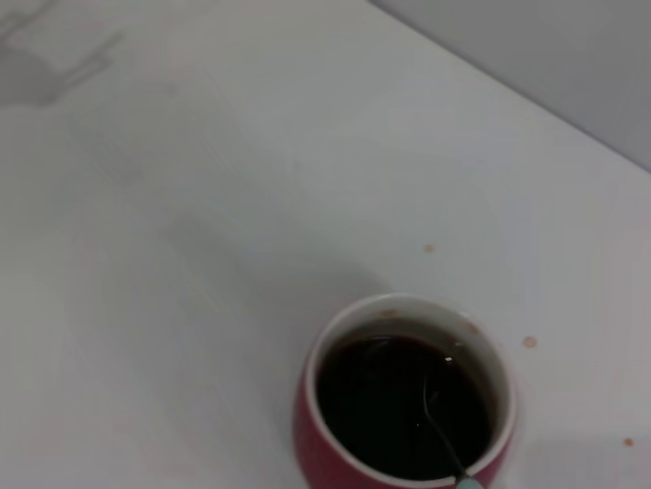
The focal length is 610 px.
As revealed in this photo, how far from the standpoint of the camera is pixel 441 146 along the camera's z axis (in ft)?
1.35

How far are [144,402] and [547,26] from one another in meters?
0.32

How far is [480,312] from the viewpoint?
34.5cm

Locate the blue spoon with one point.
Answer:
(439, 431)

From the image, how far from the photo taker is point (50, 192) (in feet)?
1.24

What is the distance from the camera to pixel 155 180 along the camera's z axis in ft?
1.27

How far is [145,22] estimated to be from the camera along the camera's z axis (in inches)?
18.44

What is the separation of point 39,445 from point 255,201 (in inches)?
6.91

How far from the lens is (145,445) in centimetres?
29.9

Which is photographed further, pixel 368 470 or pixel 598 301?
pixel 598 301

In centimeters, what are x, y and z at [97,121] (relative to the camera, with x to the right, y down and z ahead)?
(-15.6, -8.2, 41.2)

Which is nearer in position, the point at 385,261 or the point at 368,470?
the point at 368,470

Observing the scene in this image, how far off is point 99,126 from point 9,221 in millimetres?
85

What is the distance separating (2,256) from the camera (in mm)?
353

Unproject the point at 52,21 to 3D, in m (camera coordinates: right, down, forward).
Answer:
(-0.209, -0.168, 0.465)

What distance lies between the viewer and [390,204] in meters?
0.38

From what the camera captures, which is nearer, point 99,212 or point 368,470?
point 368,470
